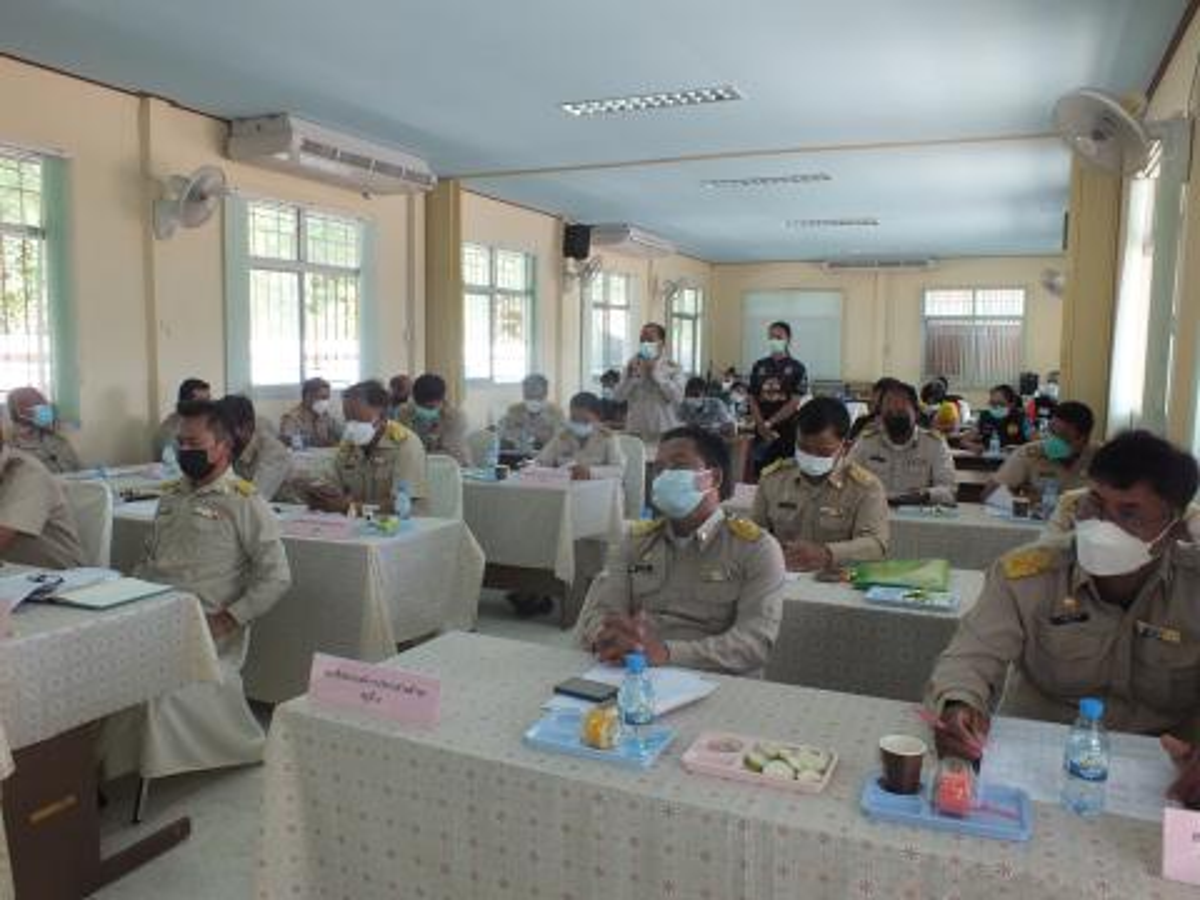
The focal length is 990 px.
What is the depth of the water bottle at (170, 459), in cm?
541.4
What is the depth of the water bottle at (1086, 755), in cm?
148.3
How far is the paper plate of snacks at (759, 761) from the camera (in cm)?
156.2
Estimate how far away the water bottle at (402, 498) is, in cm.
385.7
